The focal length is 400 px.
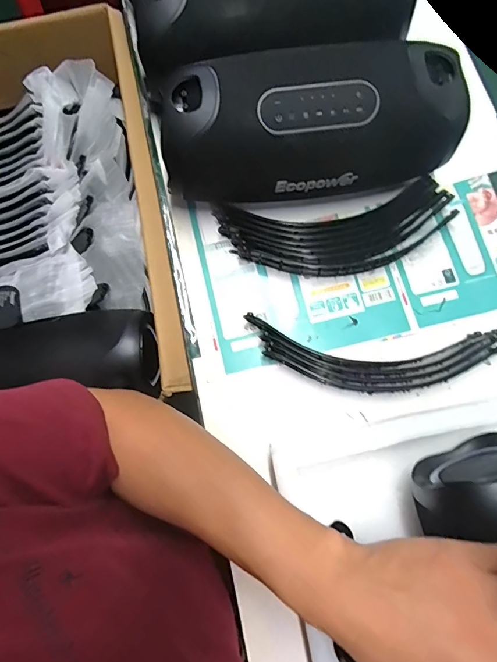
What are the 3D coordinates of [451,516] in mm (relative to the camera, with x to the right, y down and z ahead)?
(157, 143, 309)

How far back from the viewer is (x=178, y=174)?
393mm

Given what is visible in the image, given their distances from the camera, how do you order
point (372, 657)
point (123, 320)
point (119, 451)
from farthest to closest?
point (123, 320)
point (119, 451)
point (372, 657)

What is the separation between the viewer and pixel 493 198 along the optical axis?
457mm

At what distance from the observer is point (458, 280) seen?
0.442 metres

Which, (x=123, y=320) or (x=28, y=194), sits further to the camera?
(x=28, y=194)

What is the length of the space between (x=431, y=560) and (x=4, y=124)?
0.766 m

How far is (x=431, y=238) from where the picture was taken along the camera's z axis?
17.86 inches

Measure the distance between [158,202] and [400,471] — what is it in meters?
0.404

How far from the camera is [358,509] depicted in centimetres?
37.2

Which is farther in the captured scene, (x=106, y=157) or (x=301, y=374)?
(x=106, y=157)

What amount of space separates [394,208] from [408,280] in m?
0.080

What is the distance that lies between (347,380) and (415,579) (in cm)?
19.4

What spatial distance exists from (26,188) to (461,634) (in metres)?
0.684

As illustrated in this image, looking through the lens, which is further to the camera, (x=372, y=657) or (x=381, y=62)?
(x=381, y=62)

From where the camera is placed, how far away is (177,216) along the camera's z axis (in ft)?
1.539

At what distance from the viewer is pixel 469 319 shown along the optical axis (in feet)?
1.417

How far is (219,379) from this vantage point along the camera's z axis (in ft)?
1.398

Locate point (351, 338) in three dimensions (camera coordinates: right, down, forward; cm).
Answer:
(11.2, 0.8, 43.3)

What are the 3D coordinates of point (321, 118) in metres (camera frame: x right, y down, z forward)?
(0.065, -0.188, 0.353)

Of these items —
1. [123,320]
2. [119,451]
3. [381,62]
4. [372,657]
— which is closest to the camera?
[372,657]

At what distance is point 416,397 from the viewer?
41.5cm

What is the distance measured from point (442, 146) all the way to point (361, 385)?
0.258 metres
